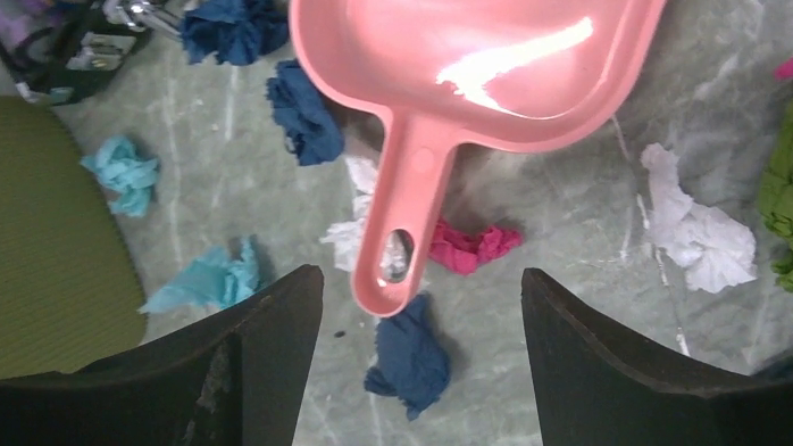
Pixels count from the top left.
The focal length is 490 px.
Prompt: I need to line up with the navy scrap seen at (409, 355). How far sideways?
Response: Left 8 mm.

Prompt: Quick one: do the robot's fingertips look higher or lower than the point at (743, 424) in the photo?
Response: Higher.

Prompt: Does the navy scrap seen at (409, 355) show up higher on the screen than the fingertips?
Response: No.

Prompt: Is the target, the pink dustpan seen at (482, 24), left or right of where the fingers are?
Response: Right.

